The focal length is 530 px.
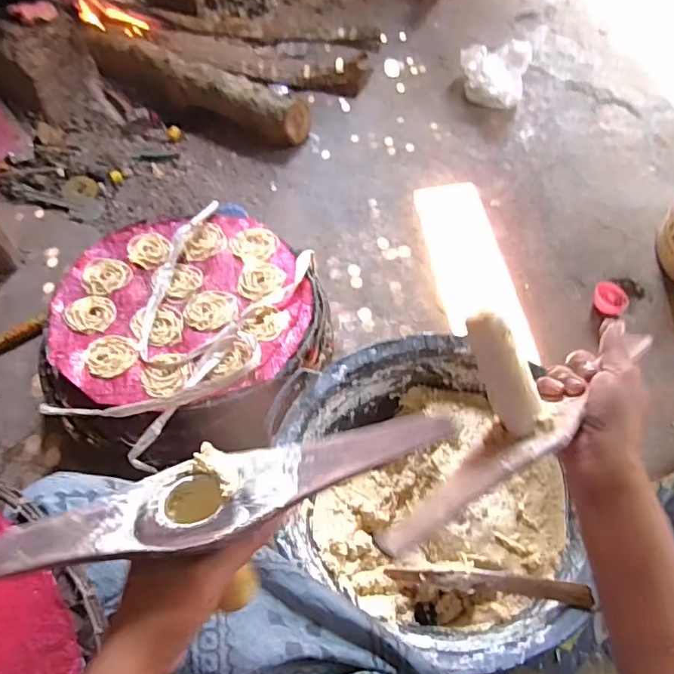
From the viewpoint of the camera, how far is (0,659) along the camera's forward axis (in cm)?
33.4

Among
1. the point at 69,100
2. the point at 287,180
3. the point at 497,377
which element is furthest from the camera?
the point at 69,100

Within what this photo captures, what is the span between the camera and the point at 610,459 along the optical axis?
1.262 feet

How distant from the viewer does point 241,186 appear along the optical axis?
3.911 ft

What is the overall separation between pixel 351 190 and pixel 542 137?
0.441 meters

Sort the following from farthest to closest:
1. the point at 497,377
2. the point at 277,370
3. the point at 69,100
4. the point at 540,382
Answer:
the point at 69,100, the point at 277,370, the point at 540,382, the point at 497,377

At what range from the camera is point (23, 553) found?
10.42 inches

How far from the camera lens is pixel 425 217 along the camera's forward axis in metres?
1.080

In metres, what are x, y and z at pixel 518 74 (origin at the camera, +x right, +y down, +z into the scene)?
(0.396, -0.546, 1.260)

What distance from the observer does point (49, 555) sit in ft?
0.872

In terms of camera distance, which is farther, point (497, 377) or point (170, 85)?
point (170, 85)

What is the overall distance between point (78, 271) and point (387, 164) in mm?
649

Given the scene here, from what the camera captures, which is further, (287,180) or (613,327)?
(287,180)

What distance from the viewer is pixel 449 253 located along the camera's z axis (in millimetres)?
1049

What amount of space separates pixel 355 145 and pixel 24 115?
0.720 metres

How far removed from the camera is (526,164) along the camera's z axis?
46.32 inches

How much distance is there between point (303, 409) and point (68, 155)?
3.013 ft

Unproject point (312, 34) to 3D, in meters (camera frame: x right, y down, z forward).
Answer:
(-0.057, -0.708, 1.446)

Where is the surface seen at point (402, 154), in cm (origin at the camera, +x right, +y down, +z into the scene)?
(14.0, -36.4, 119.7)

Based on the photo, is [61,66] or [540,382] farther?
[61,66]

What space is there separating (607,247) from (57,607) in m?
1.067

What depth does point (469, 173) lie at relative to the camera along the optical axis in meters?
1.155

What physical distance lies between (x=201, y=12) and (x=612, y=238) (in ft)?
3.739
